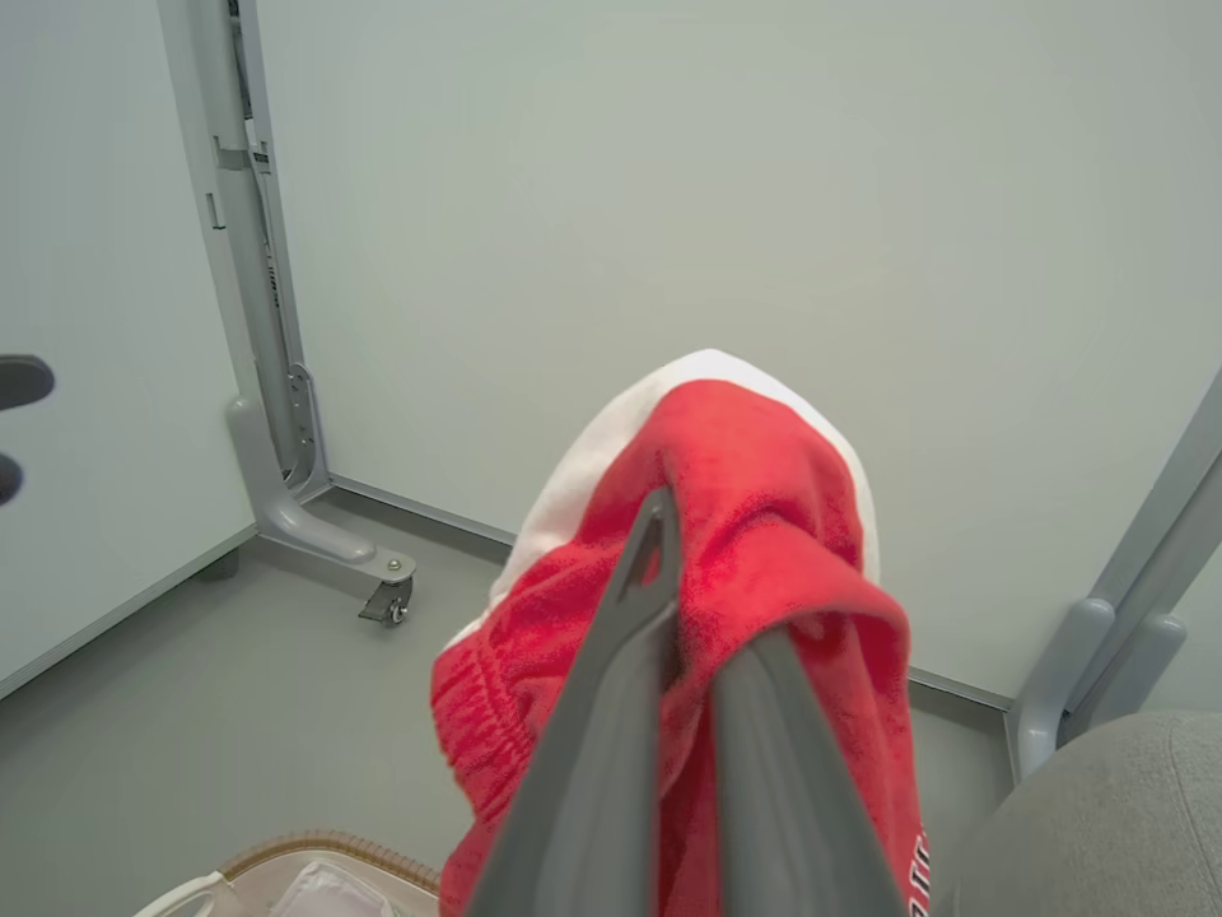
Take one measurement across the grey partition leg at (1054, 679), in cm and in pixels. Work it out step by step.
Real size ≈ 19.2 cm
Edges: (1013, 769), (1091, 599)
Size in pixels = √((1091 - 1013)² + (769 - 599)²) = 187 px
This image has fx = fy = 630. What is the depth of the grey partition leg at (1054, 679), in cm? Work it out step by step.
Distance from the camera = focal length · real size / size in pixels = 630 · 19.2 / 187 = 64.7 cm
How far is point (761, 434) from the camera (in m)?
0.117
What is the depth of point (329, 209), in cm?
69.9
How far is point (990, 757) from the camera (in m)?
0.703
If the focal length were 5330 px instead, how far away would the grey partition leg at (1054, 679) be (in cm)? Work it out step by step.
Distance from the camera = focal length · real size / size in pixels = 5330 · 19.2 / 187 = 547.3 cm
